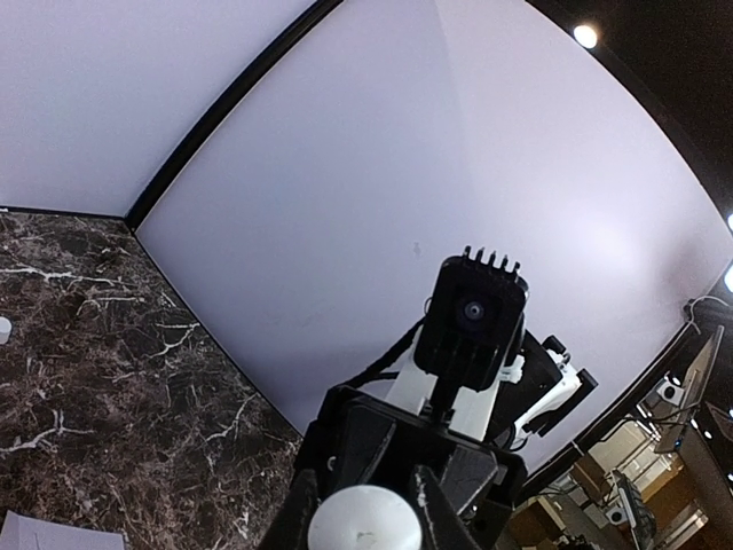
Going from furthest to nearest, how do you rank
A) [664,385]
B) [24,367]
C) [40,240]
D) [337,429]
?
[664,385] > [40,240] > [24,367] > [337,429]

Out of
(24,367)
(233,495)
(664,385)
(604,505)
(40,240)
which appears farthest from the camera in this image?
(604,505)

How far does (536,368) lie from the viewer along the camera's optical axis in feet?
0.71

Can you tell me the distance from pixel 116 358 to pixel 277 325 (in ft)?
1.13

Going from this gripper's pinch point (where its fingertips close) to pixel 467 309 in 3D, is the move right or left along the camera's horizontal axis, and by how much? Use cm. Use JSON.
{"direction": "right", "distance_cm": 4.0}

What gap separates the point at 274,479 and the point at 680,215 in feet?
2.91

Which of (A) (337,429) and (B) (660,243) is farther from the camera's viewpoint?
(B) (660,243)

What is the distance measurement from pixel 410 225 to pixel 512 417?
518 millimetres

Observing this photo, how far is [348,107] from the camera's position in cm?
72.5

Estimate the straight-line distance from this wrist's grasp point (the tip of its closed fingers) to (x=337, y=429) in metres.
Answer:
0.07

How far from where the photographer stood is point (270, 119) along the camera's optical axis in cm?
75.9

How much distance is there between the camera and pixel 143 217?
0.82 meters

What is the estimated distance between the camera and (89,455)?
0.33m

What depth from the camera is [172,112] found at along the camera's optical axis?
0.68m

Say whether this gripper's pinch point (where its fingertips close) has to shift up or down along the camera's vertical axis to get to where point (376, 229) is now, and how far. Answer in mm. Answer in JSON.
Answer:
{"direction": "up", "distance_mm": 140}

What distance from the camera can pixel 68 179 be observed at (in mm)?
568

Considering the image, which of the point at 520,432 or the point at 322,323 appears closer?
the point at 520,432

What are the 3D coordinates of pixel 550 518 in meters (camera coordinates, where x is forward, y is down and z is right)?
(2.733, 2.139, 1.712)

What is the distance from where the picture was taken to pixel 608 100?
0.62 metres

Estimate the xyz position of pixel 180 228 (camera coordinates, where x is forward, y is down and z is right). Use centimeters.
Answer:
(81.2, -10.6, -39.2)

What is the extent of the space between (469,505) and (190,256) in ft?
2.64

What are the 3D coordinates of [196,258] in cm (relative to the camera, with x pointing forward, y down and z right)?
(80.3, -3.9, -34.7)

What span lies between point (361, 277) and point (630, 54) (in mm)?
1644

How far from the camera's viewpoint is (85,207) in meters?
0.66

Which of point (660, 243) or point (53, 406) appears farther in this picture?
point (660, 243)

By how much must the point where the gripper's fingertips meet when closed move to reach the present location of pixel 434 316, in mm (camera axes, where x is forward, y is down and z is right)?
(59, -38, 28)

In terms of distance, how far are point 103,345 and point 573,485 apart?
887 millimetres
